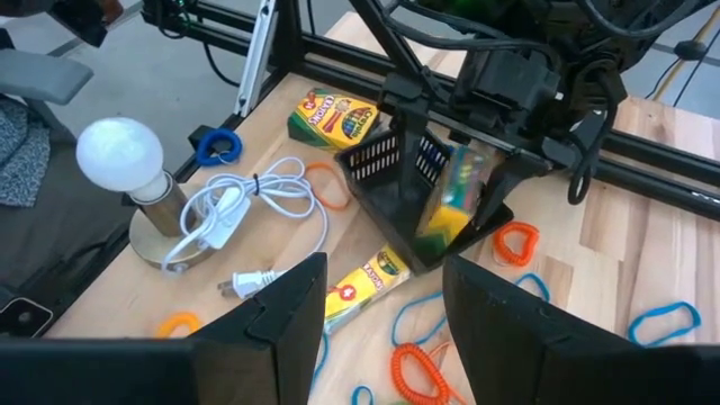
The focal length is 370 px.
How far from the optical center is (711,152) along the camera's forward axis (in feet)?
1.501

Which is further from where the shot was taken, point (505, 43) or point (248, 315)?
point (505, 43)

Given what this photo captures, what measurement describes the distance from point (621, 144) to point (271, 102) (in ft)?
1.475

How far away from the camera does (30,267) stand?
1.802 ft

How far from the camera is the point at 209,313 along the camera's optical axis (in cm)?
34.3

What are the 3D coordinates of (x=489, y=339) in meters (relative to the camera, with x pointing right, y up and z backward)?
(0.028, -0.028, -0.077)

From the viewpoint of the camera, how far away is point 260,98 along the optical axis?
19.78 inches

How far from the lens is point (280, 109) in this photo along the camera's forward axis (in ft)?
1.616

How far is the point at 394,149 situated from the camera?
422mm

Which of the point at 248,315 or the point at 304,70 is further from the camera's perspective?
the point at 304,70

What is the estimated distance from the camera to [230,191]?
35.7 centimetres

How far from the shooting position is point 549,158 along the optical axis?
1.006 feet

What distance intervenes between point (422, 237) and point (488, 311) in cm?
27.1

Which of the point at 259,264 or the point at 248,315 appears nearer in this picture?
the point at 248,315

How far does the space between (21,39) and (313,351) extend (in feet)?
8.892

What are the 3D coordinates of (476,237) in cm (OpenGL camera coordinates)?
(11.0, -3.0, -33.7)

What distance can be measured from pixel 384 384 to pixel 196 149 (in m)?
0.355
